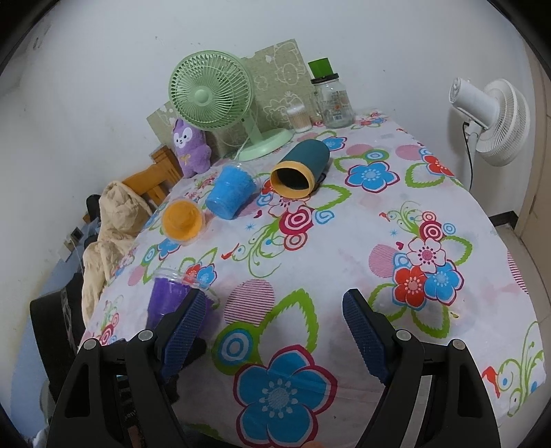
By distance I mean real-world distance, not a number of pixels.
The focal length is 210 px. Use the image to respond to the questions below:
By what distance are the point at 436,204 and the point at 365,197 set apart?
0.093 metres

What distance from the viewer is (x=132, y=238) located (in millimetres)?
771

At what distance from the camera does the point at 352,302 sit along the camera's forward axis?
101mm

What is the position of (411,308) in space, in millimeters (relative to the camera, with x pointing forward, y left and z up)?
(136, -110, -58)

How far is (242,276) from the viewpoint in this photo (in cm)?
24.2

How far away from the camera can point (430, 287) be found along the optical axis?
13.9 cm

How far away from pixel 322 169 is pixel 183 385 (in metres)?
0.337

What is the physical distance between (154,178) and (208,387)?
0.835 meters

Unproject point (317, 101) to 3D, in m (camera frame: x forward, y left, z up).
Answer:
(0.450, -0.110, 0.338)

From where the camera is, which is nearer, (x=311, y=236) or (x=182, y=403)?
(x=182, y=403)

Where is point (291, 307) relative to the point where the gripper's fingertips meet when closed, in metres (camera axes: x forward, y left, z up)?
(0.058, -0.015, -0.030)

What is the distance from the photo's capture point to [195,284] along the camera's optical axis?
26.4 cm

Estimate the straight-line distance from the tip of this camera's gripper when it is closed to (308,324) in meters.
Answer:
0.062

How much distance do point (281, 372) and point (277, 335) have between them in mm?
35

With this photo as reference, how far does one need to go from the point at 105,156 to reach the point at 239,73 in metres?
0.823

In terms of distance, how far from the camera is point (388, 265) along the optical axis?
0.569 feet

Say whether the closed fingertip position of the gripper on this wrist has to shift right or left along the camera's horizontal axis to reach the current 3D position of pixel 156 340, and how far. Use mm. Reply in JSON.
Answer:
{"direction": "left", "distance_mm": 48}

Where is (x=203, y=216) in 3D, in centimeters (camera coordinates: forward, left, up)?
(36.3, 12.5, 3.5)

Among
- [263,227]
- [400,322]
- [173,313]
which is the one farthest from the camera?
[263,227]

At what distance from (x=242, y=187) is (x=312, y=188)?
11.3cm

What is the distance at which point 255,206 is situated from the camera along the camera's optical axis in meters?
0.343

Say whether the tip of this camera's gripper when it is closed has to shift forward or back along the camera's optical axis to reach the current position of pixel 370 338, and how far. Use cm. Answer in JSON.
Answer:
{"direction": "back", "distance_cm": 5.3}

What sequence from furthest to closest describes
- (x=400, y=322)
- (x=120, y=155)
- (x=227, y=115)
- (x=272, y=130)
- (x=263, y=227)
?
1. (x=120, y=155)
2. (x=272, y=130)
3. (x=227, y=115)
4. (x=263, y=227)
5. (x=400, y=322)

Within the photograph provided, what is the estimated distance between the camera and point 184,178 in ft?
2.319

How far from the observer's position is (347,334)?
0.482 ft

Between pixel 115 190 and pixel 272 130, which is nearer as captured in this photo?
pixel 272 130

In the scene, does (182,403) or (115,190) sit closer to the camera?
(182,403)
